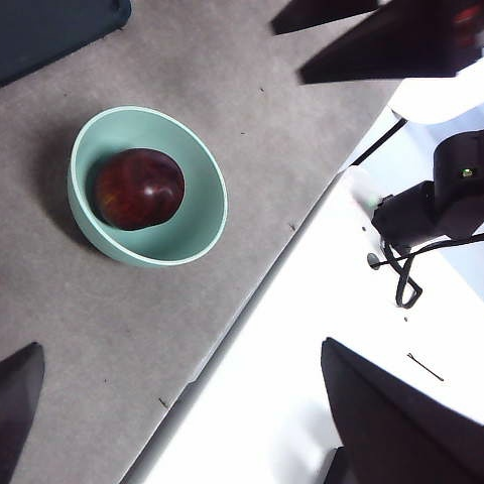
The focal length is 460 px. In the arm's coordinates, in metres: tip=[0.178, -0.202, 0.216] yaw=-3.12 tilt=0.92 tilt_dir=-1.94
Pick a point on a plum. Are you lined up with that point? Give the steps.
Plum: pixel (137, 190)
Spot straight below the gripper: (41, 421)
Error right in the picture ~ 0.033 m
Error up in the picture ~ 0.143 m
Picture right, in the arm's axes = (cos(yaw), sin(yaw)) = (cos(-3.12), sin(-3.12)) = (-1.000, -0.022)
Picture up, in the arm's axes = (-sin(yaw), cos(yaw)) = (0.022, -1.000)
Move = error right * picture right + error up * picture up = 0.033 * (-1.000, -0.022) + 0.143 * (0.022, -1.000) = (-0.030, -0.144) m
Target = tip + move = (0.178, -0.202) + (-0.030, -0.144) = (0.148, -0.346) m
Length of the move = sqrt((-0.030)**2 + (-0.144)**2) = 0.147 m
Lined up (within 0.02 m)? 0.147 >= 0.02, so no
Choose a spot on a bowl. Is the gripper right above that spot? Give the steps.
Bowl: pixel (202, 217)
Spot straight below the gripper: (41, 421)
Error right in the picture ~ 0.096 m
Error up in the picture ~ 0.150 m
Picture right, in the arm's axes = (cos(yaw), sin(yaw)) = (cos(-3.12), sin(-3.12)) = (-1.000, -0.022)
Picture up, in the arm's axes = (-sin(yaw), cos(yaw)) = (0.022, -1.000)
Move = error right * picture right + error up * picture up = 0.096 * (-1.000, -0.022) + 0.150 * (0.022, -1.000) = (-0.093, -0.152) m
Target = tip + move = (0.178, -0.202) + (-0.093, -0.152) = (0.085, -0.354) m
Length of the move = sqrt((-0.093)**2 + (-0.152)**2) = 0.178 m
Lined up (within 0.02 m)? 0.178 >= 0.02, so no
